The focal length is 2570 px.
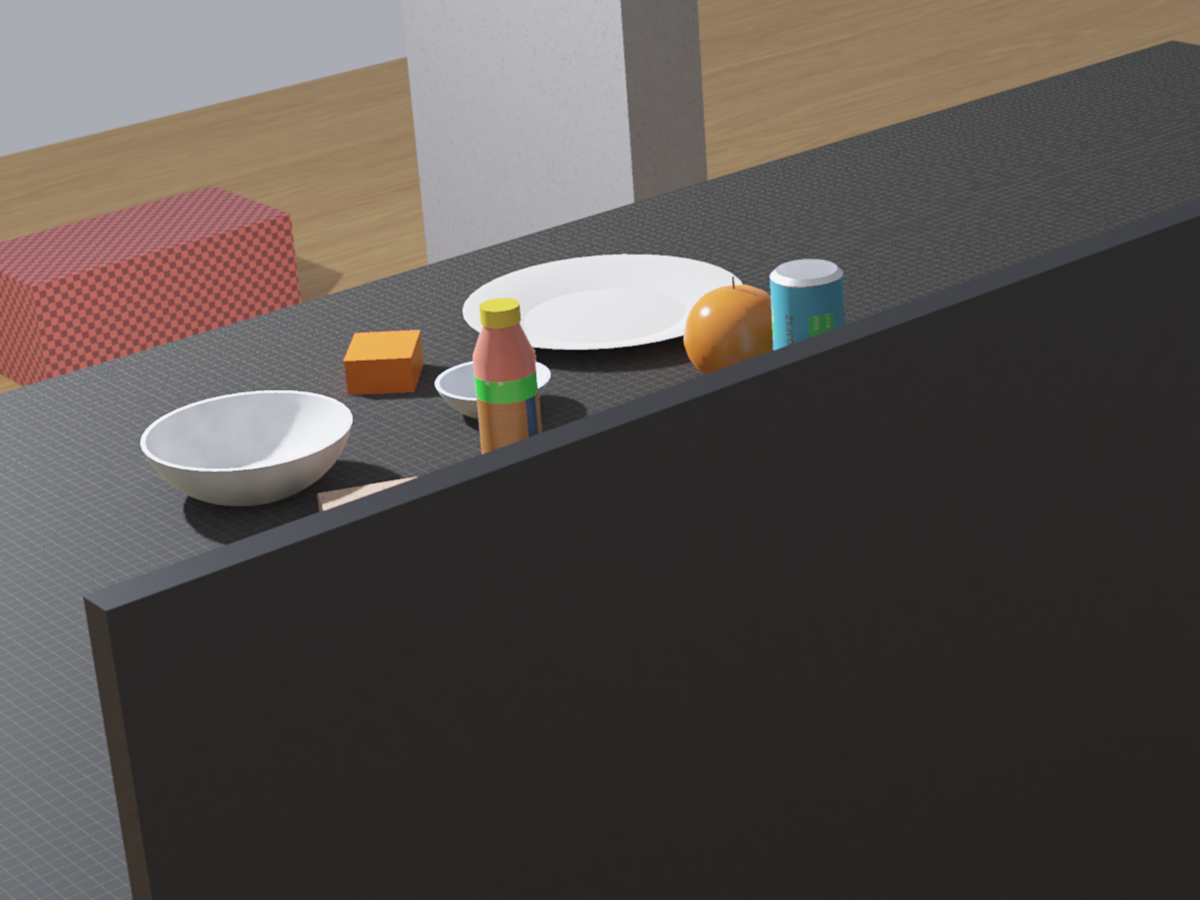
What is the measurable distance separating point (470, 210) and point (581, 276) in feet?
5.506

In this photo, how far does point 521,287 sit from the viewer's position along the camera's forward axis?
225.8 cm

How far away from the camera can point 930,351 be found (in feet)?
4.315

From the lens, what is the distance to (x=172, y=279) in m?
4.880

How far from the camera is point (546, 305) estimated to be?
2.235 metres

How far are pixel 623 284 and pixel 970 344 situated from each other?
95.4 cm

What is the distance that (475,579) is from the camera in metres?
1.166

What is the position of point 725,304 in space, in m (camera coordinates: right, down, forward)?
(0.098, -0.113, 2.001)

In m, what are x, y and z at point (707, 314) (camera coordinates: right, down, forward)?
(0.084, -0.106, 2.003)

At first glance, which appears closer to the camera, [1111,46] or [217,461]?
[217,461]

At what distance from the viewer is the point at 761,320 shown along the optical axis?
1998 millimetres

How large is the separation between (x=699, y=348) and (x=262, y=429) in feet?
1.132

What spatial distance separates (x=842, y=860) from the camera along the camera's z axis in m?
1.377

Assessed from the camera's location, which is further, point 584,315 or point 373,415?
point 584,315

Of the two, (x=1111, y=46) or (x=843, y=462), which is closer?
(x=843, y=462)

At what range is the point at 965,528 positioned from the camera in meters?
1.368

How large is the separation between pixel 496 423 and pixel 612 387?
0.639 feet
